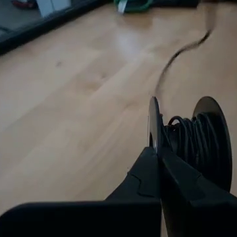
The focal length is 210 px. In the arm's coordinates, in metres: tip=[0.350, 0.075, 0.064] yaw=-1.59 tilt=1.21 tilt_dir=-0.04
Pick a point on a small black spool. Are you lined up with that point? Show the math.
Small black spool: at (195, 148)
Where the gripper would land, going straight down: (149, 214)
Gap right in the picture ≈ 0.024 m
Gap up in the picture ≈ 0.015 m
Picture right, in the arm's axes = (cos(yaw), sin(yaw)) = (cos(-1.59), sin(-1.59)) = (-0.019, -1.000)
Picture up, in the arm's axes = (-sin(yaw), cos(yaw)) = (1.000, -0.019)
Move = gap right * picture right + gap up * picture up = 0.024 * (-0.019, -1.000) + 0.015 * (1.000, -0.019) = (0.015, -0.024) m
Goal = tip + move = (0.350, 0.075) + (0.015, -0.024) = (0.365, 0.051) m
Distance to move = sqrt(0.015^2 + (-0.024)^2) = 0.028 m
Lined up (within 0.02 m)? 0.028 >= 0.02, so no
